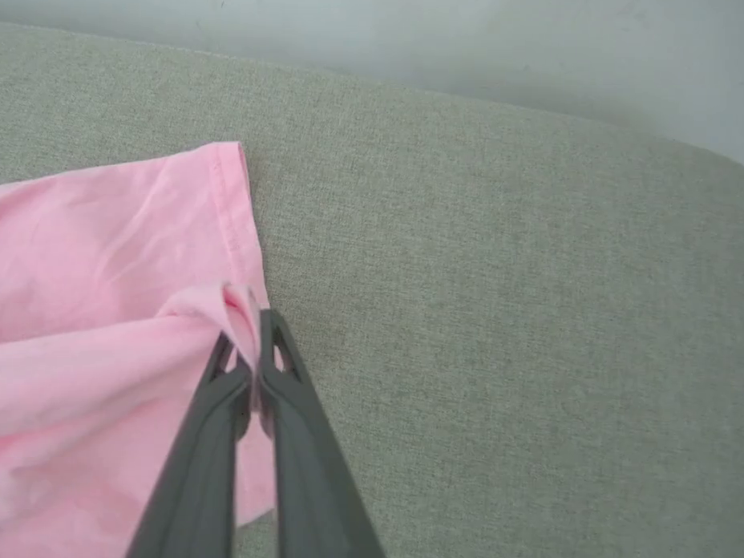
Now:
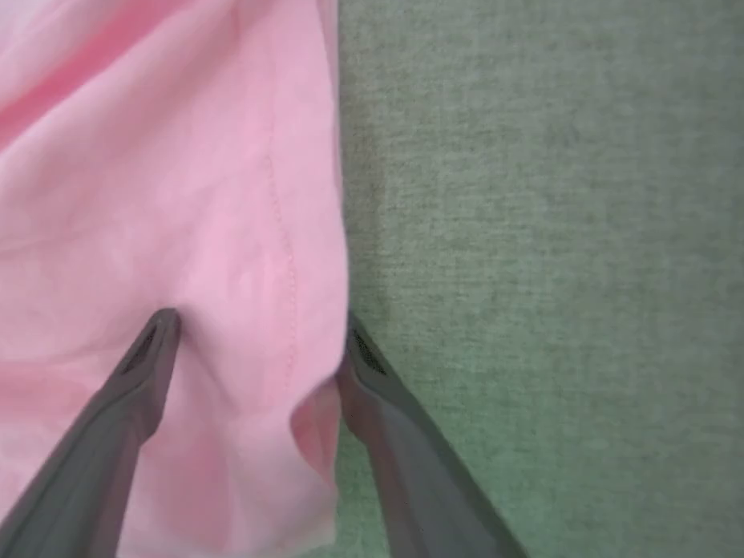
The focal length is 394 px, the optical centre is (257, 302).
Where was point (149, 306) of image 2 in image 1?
out of view
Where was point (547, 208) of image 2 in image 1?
out of view
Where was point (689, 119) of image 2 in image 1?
out of view
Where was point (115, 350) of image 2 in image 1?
out of view
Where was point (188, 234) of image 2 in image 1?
out of view
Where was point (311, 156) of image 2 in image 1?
out of view
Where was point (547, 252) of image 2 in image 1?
out of view
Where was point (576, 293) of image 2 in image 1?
out of view
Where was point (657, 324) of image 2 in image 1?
out of view
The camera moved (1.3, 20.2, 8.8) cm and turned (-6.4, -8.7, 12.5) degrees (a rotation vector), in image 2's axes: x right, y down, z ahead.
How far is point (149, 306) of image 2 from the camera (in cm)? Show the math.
In image 1: out of view, so can't triangulate
Depth by eye ~ 11.3 cm
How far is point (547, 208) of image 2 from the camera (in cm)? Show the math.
In image 1: out of view, so can't triangulate
Depth by eye ~ 8.5 cm
